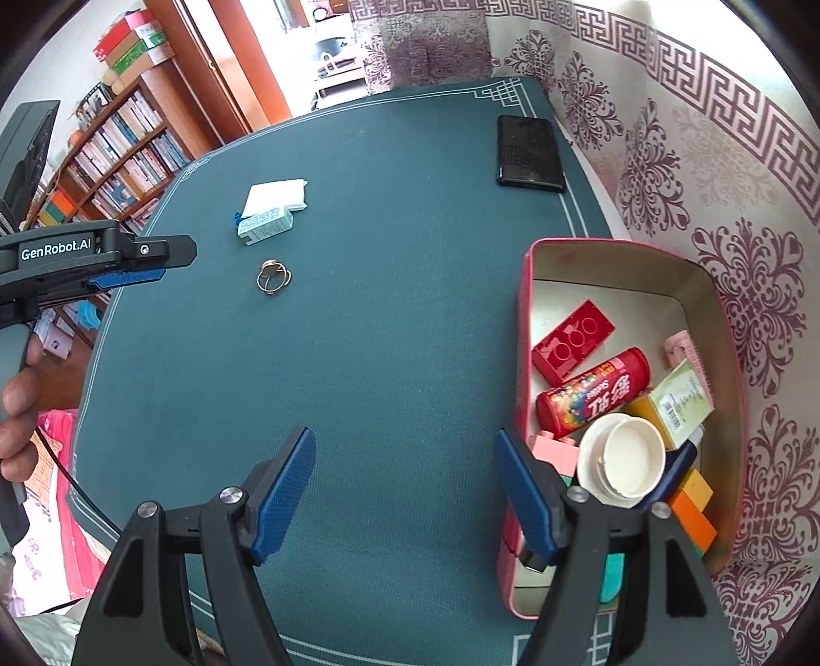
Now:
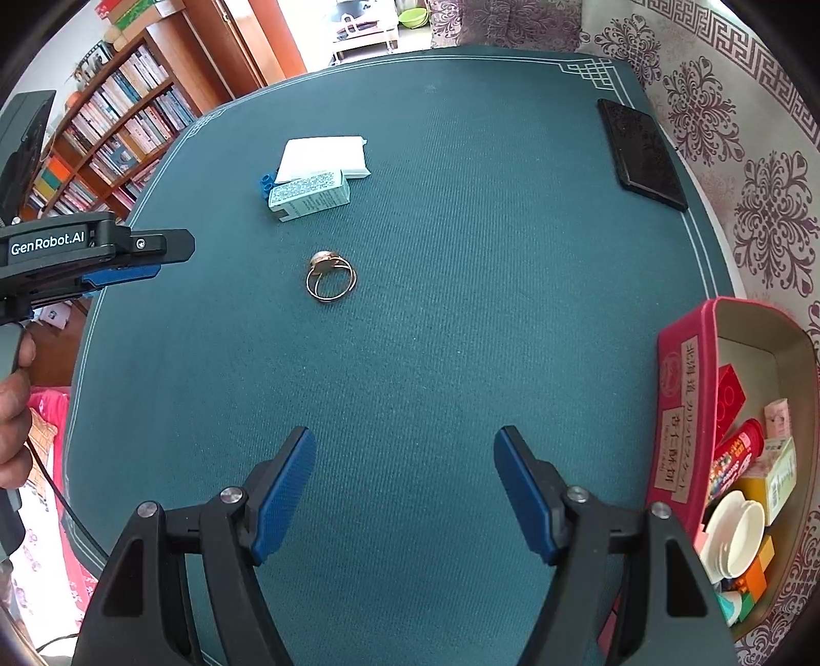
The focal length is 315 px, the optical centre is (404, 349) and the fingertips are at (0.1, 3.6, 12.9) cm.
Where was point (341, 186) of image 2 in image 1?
[284, 217]
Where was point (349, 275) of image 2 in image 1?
[286, 274]
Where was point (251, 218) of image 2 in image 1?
[226, 244]
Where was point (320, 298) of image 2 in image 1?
[266, 291]
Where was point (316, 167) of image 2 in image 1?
[269, 205]
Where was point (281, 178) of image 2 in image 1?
[246, 214]
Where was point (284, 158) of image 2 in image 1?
[248, 199]
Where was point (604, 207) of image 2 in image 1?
[481, 205]
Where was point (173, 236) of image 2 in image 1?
[175, 242]
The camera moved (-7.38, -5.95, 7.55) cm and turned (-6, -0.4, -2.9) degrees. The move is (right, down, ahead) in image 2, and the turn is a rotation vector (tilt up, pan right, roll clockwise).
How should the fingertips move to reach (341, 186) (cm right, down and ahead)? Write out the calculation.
Match in image 1: (284, 217)
Lens distortion: too large to triangulate
Estimated depth ≈ 21.3 cm
Right of the camera ≈ -4.8 cm
Down from the camera ≈ -12.4 cm
From the fingertips = (right, down, depth) - fingertips = (-4.8, -12.4, 21.3) - (0.1, 3.6, 12.9) = (-4.9, -16.0, 8.4) cm
Between the fingers? no
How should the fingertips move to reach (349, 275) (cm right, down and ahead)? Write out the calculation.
Match in image 1: (286, 274)
Lens distortion: too large to triangulate
Estimated depth ≈ 21.4 cm
Right of the camera ≈ -3.8 cm
Down from the camera ≈ -5.2 cm
From the fingertips = (right, down, depth) - fingertips = (-3.8, -5.2, 21.4) - (0.1, 3.6, 12.9) = (-3.9, -8.8, 8.5) cm
Between the fingers? no
